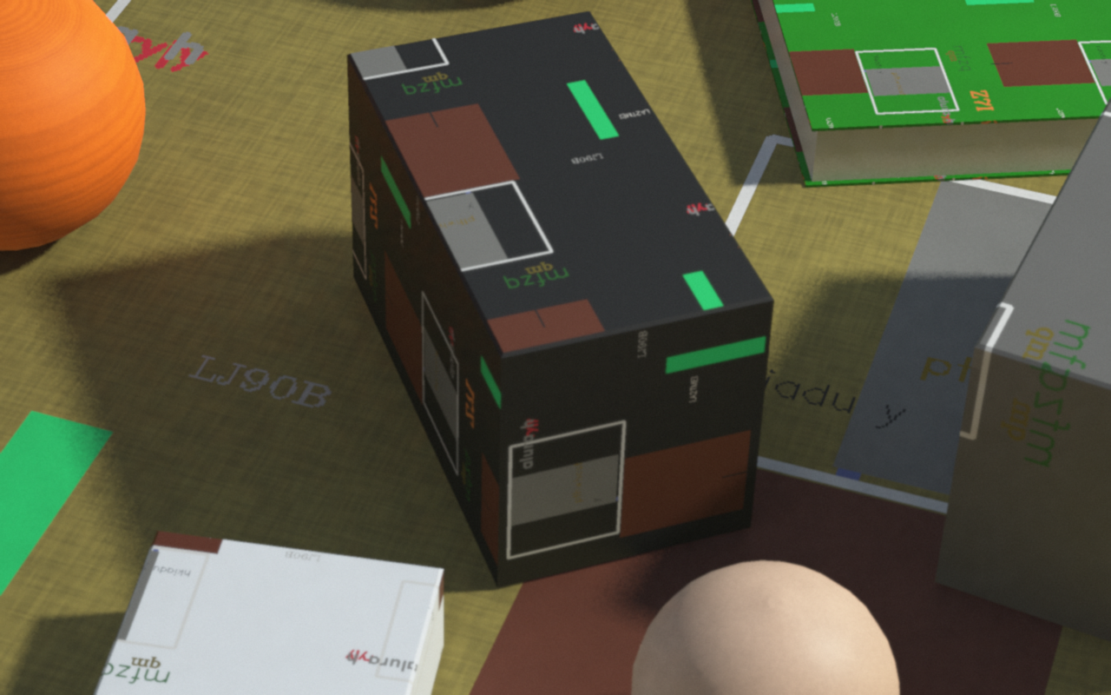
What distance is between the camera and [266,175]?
749mm

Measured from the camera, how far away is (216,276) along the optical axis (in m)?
0.715

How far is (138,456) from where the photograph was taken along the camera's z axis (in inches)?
26.07

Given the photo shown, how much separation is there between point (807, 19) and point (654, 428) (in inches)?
8.05

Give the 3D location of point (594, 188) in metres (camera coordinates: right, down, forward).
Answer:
(0.009, -0.037, 0.629)

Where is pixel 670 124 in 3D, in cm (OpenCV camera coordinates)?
(3.3, -6.4, 77.2)

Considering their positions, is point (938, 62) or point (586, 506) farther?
point (938, 62)

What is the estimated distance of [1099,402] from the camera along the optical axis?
58.2 cm

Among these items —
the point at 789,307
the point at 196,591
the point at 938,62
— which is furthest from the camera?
the point at 938,62

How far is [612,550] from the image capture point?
63.6 cm

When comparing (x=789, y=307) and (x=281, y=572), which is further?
(x=789, y=307)

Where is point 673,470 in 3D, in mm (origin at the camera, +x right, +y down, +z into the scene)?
(28, 29, 626)

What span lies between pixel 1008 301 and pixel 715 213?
0.233 feet

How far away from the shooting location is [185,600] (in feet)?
1.936

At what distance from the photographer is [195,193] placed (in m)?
0.742

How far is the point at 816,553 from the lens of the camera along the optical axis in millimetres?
643

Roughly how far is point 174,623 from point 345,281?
15.4cm

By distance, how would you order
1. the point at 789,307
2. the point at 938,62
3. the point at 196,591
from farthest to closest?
1. the point at 938,62
2. the point at 789,307
3. the point at 196,591

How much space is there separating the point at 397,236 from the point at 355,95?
0.039m

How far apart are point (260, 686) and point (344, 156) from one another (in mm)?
223

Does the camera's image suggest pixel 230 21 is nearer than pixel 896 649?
No

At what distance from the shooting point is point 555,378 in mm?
593

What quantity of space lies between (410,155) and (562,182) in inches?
1.46
